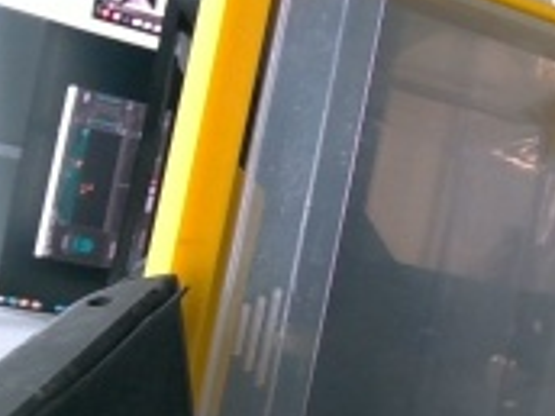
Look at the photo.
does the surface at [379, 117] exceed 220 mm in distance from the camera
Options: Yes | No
No
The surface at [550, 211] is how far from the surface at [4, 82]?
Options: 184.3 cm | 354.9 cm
184.3 cm
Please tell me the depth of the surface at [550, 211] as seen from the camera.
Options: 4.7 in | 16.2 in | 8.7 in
4.7 in
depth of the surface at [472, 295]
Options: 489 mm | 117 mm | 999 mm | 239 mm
117 mm
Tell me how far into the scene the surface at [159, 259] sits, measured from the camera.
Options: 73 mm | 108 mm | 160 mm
108 mm
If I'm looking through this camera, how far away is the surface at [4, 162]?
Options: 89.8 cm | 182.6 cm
182.6 cm
